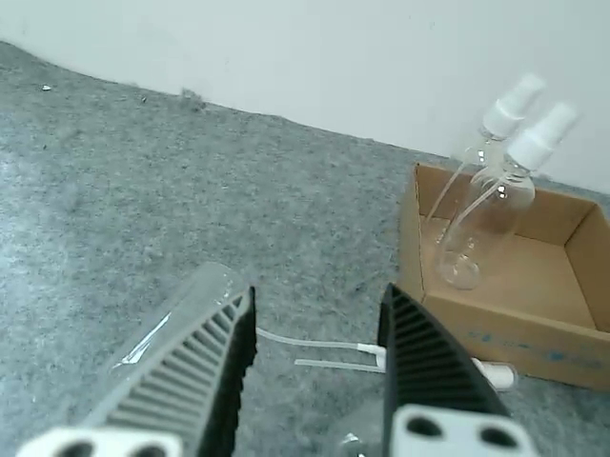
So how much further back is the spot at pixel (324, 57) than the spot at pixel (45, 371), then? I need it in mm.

about 200 millimetres

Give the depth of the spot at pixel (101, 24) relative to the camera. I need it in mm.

about 460 millimetres

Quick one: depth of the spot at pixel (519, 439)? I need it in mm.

about 77 millimetres

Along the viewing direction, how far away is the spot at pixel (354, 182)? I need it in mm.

about 419 millimetres

